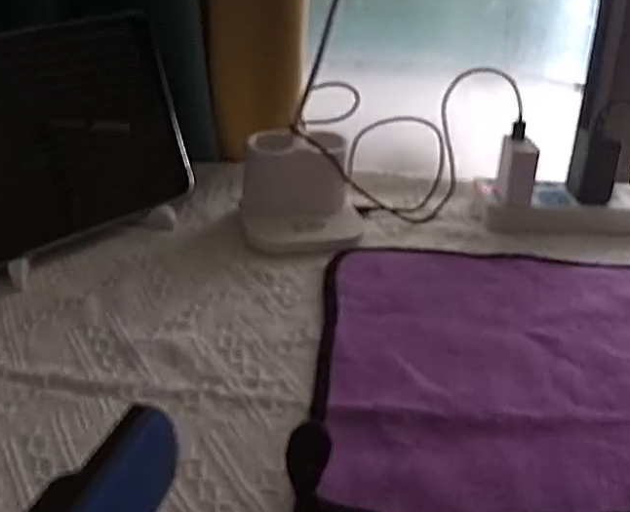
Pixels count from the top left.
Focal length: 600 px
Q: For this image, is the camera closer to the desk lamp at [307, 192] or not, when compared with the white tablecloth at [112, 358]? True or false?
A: false
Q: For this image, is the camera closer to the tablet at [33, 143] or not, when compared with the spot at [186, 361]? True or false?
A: false
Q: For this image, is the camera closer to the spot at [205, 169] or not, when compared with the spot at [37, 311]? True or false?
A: false
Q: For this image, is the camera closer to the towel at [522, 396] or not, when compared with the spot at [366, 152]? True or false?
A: true
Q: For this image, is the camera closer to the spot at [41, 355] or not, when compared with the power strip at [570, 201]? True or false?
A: true
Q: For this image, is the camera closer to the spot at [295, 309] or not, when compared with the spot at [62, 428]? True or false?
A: false
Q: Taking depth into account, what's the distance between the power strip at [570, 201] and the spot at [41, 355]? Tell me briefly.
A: Around 48.1 cm.
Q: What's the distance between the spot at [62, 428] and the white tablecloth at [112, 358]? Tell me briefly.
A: Around 6.6 cm, point to point.
